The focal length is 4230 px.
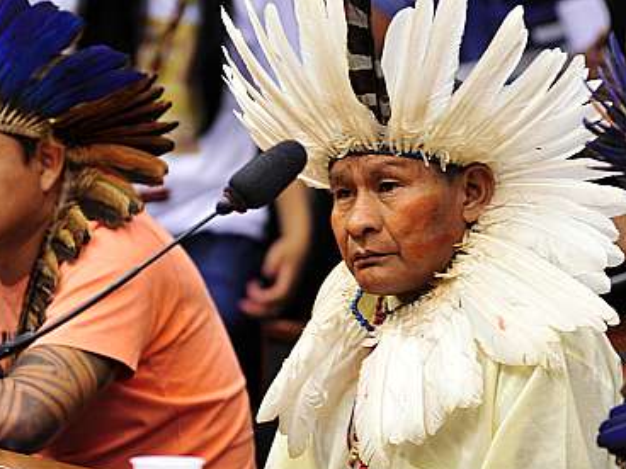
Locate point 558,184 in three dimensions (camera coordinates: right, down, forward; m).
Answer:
(0.41, -0.08, 7.08)

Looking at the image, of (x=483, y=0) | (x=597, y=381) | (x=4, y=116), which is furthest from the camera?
(x=483, y=0)

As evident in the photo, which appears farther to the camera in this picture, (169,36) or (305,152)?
(169,36)

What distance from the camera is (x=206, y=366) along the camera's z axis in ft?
28.0

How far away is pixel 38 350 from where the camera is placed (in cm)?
787

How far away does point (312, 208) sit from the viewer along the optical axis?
12.2m

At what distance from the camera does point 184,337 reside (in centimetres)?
848

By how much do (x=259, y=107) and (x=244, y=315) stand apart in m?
3.84

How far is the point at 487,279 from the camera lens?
22.8 ft

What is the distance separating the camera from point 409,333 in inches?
274

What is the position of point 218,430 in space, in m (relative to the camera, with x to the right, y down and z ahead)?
(-0.19, 0.39, 8.42)

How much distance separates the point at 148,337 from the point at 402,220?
135 centimetres

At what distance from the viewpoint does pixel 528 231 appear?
23.0 ft

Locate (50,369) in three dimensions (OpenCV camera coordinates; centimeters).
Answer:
(-48, 25, 779)

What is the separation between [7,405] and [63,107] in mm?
859

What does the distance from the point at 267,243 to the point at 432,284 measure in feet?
16.7

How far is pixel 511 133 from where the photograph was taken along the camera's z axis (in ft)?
23.1

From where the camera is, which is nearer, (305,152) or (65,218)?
(305,152)

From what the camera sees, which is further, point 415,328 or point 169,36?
point 169,36

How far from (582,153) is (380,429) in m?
0.87

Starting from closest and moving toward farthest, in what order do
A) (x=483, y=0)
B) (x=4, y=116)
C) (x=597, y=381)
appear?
1. (x=597, y=381)
2. (x=4, y=116)
3. (x=483, y=0)

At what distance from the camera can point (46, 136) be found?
330 inches

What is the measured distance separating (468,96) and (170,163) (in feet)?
14.0
